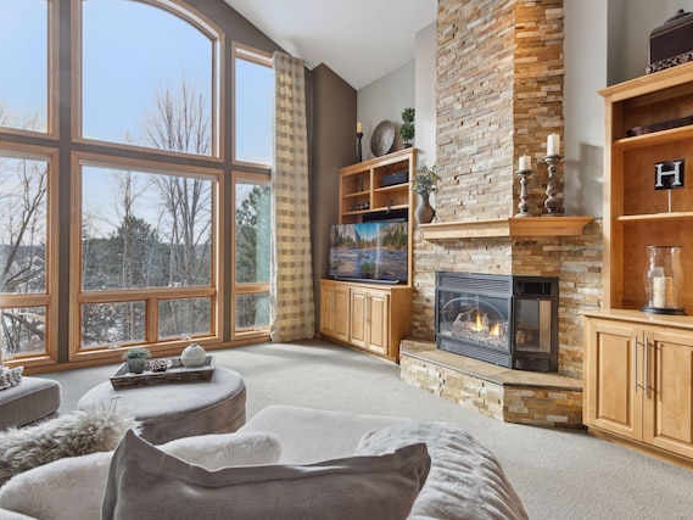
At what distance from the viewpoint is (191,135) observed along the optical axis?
4.83 meters

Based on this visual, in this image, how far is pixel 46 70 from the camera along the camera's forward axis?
396 cm

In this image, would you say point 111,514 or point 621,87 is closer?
point 111,514

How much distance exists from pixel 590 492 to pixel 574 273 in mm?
1564

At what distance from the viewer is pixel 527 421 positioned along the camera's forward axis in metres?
2.84

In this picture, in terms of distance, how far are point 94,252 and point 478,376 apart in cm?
395

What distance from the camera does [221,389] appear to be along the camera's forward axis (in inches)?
90.0

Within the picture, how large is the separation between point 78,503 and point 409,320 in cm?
394

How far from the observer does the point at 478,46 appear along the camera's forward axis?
11.8ft

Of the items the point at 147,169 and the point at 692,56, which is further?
the point at 147,169

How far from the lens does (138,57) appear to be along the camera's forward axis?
4.51 m

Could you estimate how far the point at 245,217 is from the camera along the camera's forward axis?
5.22 meters

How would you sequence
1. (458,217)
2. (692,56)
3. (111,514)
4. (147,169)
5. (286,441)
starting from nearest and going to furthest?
1. (111,514)
2. (286,441)
3. (692,56)
4. (458,217)
5. (147,169)

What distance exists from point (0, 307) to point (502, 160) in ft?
15.4

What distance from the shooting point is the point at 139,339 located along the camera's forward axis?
4484mm

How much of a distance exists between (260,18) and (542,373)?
195 inches

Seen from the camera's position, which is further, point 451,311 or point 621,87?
point 451,311

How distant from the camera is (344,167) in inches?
220

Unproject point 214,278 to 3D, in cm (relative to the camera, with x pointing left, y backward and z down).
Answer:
(161, -496, 22)

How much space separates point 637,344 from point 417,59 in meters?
3.57

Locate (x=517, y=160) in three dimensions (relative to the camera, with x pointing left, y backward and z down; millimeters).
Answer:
(-1368, -3272, -803)

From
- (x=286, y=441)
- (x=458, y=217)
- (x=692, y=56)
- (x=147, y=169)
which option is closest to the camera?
(x=286, y=441)

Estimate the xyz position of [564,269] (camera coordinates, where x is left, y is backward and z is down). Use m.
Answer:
(-1.67, -3.13, 0.07)
